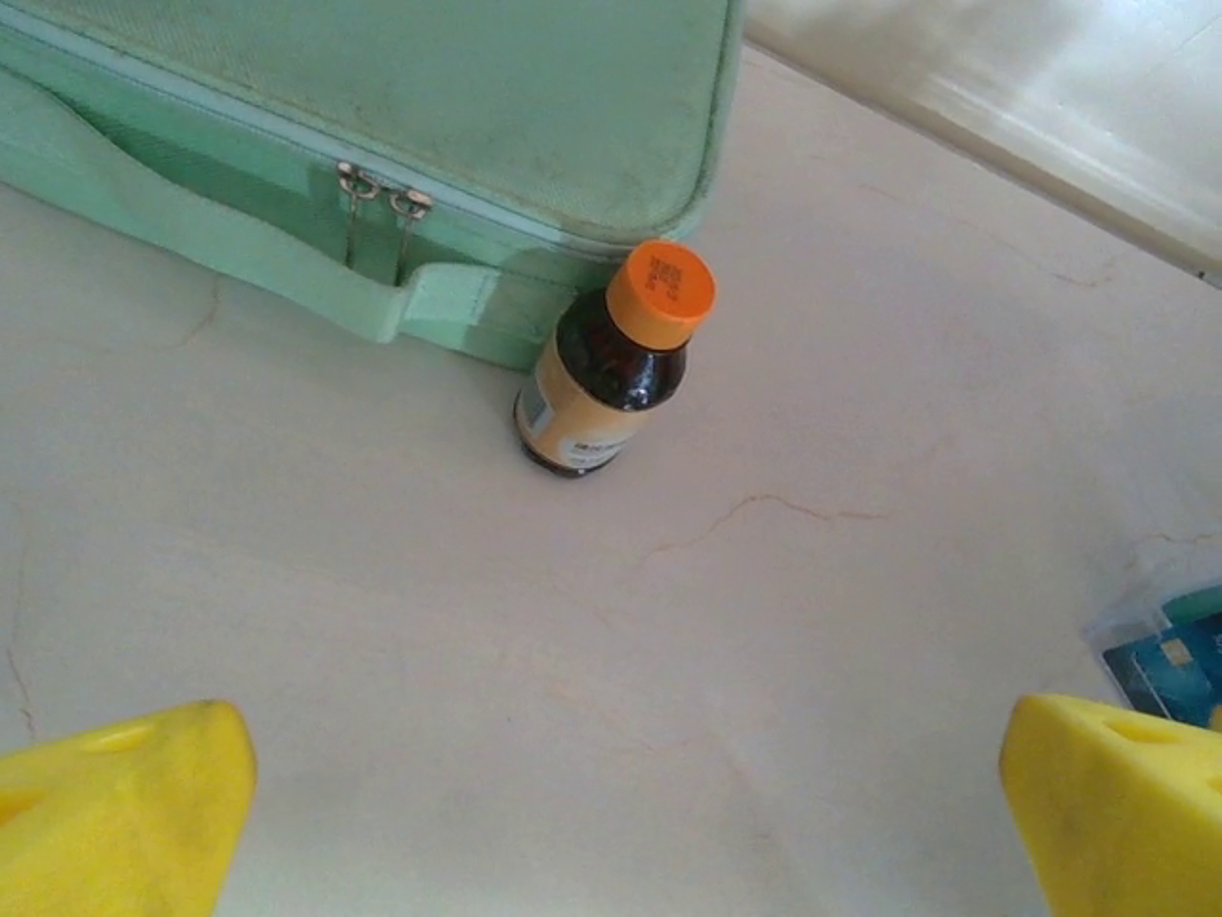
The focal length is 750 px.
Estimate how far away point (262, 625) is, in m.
0.233
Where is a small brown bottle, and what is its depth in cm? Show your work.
Location: (613, 362)
Edges: (566, 313), (663, 401)
Span in pixels = sqrt((663 - 566)**2 + (401 - 313)**2) = 131 px
True span ~ 4.1 cm
Distance from the camera = focal length * true span / span in pixels = 750 * 4.1 / 131 = 23.5 cm
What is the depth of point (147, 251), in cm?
26.6
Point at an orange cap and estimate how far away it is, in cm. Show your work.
Location: (663, 291)
Edges: (627, 336), (693, 254)
Span in pixels = sqrt((693 - 627)**2 + (336 - 254)**2) = 105 px
True span ~ 3.1 cm
Distance from the camera = focal length * true span / span in pixels = 750 * 3.1 / 105 = 22.1 cm
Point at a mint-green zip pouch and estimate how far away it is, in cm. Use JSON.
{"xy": [417, 167], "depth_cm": 21.2}
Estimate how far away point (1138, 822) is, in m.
0.071
